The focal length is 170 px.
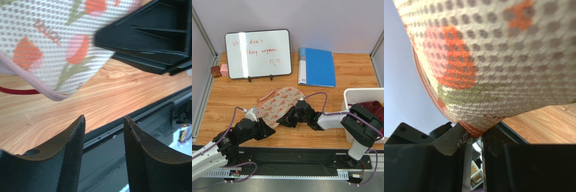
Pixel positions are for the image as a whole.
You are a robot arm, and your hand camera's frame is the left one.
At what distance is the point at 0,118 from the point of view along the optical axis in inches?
6.63

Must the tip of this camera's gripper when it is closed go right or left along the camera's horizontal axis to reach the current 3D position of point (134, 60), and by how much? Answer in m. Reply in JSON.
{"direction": "right", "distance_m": 0.031}

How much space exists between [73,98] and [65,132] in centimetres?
11.8

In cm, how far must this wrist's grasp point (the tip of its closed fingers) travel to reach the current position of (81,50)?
6.1

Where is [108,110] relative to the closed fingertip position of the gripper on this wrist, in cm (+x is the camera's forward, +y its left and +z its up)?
(12.3, -1.3, -0.3)

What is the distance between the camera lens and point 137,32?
0.154 metres

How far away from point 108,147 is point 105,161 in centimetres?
2.4

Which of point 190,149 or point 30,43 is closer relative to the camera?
point 30,43

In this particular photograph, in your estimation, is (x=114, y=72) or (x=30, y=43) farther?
(x=114, y=72)

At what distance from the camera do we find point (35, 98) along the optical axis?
7.43 inches

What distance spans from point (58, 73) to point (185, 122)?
0.431 meters

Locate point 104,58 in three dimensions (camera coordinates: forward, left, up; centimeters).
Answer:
(16.0, -0.8, 3.4)

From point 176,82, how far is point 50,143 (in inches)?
16.37

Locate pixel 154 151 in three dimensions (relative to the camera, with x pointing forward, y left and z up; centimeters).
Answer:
(7.6, -2.6, -2.5)

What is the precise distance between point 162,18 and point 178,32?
0.022m

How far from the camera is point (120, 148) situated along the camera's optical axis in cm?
30.5

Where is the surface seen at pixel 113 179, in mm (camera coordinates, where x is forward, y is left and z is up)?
(303, -32, -149)

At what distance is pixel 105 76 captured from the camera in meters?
0.254

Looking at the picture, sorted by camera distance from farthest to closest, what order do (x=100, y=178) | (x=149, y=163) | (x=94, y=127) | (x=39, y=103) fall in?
(x=100, y=178), (x=94, y=127), (x=39, y=103), (x=149, y=163)

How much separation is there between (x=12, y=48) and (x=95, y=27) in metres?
0.069

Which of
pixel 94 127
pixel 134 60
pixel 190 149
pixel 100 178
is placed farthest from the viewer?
pixel 190 149

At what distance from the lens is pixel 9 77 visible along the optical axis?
0.168 m

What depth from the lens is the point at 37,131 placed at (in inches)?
7.72

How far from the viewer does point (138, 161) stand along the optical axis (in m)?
0.081

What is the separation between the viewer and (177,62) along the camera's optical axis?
0.155 metres

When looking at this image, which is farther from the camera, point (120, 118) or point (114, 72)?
point (120, 118)

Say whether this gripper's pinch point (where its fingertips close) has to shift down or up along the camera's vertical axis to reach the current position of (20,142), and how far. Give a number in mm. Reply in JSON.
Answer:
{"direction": "down", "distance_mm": 28}
